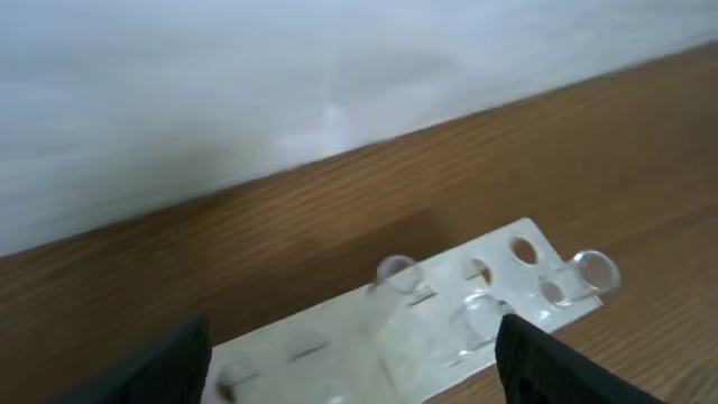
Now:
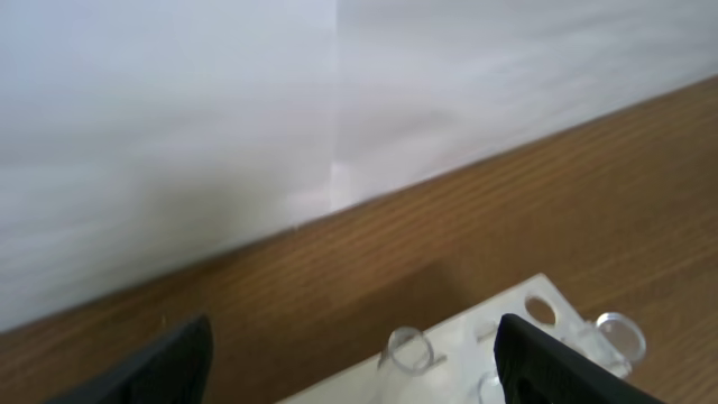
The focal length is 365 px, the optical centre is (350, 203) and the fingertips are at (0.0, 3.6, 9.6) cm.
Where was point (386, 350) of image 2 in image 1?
[377, 279]
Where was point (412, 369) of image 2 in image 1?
[403, 291]
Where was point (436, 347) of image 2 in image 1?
[426, 279]
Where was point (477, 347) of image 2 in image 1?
[464, 283]
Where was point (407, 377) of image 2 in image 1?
[397, 298]
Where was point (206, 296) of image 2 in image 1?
[201, 231]
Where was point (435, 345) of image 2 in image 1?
[426, 275]
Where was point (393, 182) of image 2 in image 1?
[388, 129]
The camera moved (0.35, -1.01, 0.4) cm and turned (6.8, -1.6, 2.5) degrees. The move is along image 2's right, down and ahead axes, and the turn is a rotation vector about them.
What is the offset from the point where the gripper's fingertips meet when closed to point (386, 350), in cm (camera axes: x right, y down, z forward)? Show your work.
Same point in image 1: (377, 279)
Lens distortion: small
Corrected for the turn = (377, 279) rotated by (-6.8, 1.6, -2.5) degrees = (393, 324)
Shift in y = 324 - 350 = -26 px
Pixels from centre = 324 - 203 = 121 px
Depth = (focal length × move down - pixels from centre × move ahead) / shift = (365 × (-1.01) - 121 × 0.4) / (-26) = (-368.65 - 48.4) / (-26) = -417.05 / (-26) = 16.0 cm
Right of the camera = (x - centre x) × depth / focal length = (386 - 350) × 16.0 / 365 = 1.6 cm
Down from the camera = (y - centre y) × depth / focal length = (350 - 203) × 16.0 / 365 = 6.4 cm
Offset = (right, down, depth) - fingertips = (1.6, 6.4, 16.0) - (0.0, 3.6, 9.6) = (1.6, 2.8, 6.4) cm
Is that point where the fingertips would close? no
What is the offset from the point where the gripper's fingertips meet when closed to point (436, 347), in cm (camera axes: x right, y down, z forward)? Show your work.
Same point in image 1: (426, 279)
Lens distortion: small
Corrected for the turn = (426, 279) rotated by (-6.8, 1.6, -2.5) degrees = (444, 322)
Shift in y = 322 - 347 = -25 px
Pixels from centre = 322 - 203 = 119 px
Depth = (focal length × move down - pixels from centre × move ahead) / shift = (365 × (-1.01) - 119 × 0.4) / (-25) = (-368.65 - 47.6) / (-25) = -416.25 / (-25) = 16.6 cm
Right of the camera = (x - centre x) × depth / focal length = (436 - 350) × 16.6 / 365 = 3.9 cm
Down from the camera = (y - centre y) × depth / focal length = (347 - 203) × 16.6 / 365 = 6.5 cm
Offset = (right, down, depth) - fingertips = (3.9, 6.5, 16.6) - (0.0, 3.6, 9.6) = (3.9, 2.9, 7.0) cm
Is that point where the fingertips would close? no
